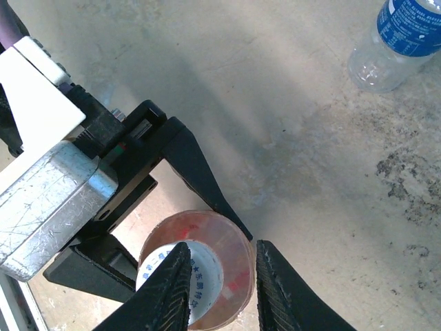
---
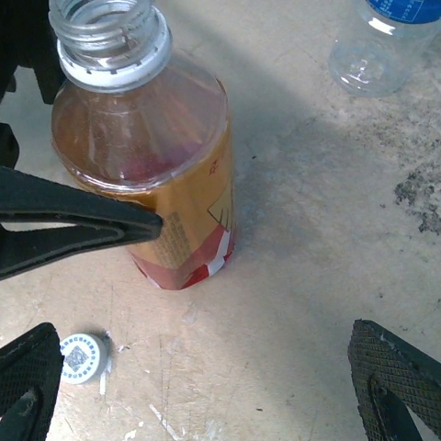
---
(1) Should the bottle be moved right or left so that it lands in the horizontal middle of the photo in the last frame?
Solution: Right
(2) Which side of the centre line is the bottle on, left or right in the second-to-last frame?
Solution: Right
